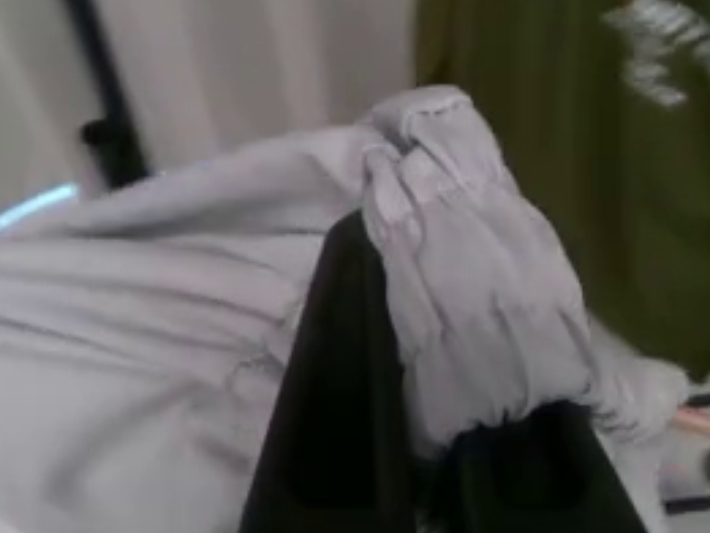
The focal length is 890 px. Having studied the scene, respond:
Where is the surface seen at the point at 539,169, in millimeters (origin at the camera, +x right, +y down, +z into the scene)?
(152, -80, 734)

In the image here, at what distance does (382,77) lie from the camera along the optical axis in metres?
1.407

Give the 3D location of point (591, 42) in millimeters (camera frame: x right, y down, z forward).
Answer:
(167, -159, 628)

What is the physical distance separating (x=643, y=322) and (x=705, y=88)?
257 millimetres

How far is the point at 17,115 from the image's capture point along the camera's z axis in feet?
4.574

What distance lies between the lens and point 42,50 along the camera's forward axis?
127.7 cm

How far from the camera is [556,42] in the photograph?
2.133ft

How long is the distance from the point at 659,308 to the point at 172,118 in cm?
93.8

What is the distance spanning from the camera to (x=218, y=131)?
1.456 metres

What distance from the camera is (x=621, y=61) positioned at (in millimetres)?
618

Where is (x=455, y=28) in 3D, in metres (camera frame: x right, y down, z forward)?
(0.078, -0.187, 0.694)

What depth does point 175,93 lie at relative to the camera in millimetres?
1401

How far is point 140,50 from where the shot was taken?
1.323 meters

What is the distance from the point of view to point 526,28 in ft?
2.168

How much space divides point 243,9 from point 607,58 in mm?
777
